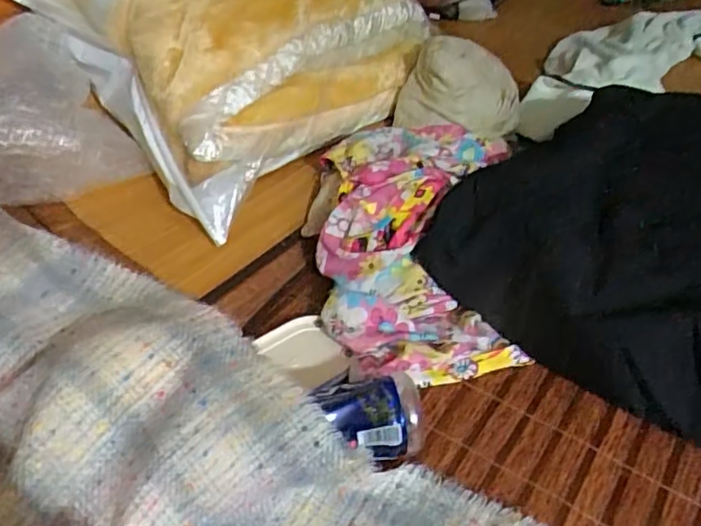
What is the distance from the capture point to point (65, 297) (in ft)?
1.958

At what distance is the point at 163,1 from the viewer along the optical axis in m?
0.662

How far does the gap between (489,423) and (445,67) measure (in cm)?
41.9

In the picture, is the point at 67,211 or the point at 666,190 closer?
the point at 666,190

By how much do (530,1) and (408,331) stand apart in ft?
2.794

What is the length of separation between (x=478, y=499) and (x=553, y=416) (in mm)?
112

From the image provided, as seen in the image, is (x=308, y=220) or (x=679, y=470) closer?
(x=679, y=470)

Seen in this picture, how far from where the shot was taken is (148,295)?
0.577m

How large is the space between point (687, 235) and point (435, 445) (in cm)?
28.9

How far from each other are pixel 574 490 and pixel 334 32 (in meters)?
0.549

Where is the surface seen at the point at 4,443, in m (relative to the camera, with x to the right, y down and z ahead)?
(-0.262, 0.137, 0.468)

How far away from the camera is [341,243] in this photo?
2.103ft

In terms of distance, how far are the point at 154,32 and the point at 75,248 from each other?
0.241 metres

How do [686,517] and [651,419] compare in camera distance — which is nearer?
[686,517]

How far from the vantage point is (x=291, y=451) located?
0.466 meters

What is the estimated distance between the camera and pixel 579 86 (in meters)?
0.877

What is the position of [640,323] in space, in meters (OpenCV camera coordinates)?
(0.253, 0.053, 0.537)

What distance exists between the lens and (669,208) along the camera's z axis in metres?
0.566

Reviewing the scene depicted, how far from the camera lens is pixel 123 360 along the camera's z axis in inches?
19.43

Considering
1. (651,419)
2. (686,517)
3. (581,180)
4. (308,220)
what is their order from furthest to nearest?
(308,220), (581,180), (651,419), (686,517)

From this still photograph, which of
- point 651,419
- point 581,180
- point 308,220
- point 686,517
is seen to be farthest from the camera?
point 308,220

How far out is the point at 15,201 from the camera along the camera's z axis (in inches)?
25.41

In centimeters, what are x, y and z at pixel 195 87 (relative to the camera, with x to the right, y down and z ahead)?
(-15.8, -17.9, 63.0)
